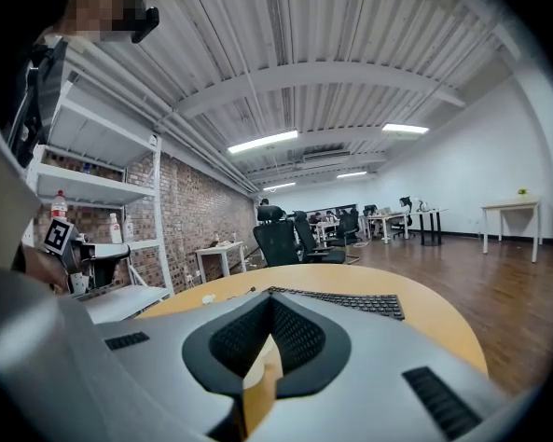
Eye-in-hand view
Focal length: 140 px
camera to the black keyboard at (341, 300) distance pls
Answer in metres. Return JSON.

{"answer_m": 0.34}

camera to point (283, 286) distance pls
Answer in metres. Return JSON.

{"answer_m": 0.55}

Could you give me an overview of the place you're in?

I'm in a large open office or workshop with a white corrugated ceiling, a wooden floor and a brick wall on the left. Desks and dark office chairs are spread through the room, with white shelving to the left. Right in front of me is a rounded, wood-coloured tabletop, seen past my grey and black gripper.

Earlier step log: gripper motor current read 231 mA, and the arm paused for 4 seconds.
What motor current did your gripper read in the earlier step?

The gripper motor current read 231 mA.

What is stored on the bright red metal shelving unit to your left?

The shelving is white, with bottles on it.

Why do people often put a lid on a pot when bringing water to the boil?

To trap heat and boil faster.

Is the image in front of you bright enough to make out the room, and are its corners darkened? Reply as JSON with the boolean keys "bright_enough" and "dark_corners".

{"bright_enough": true, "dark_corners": true}

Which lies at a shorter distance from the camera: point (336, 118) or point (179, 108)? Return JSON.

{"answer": "point (179, 108)"}

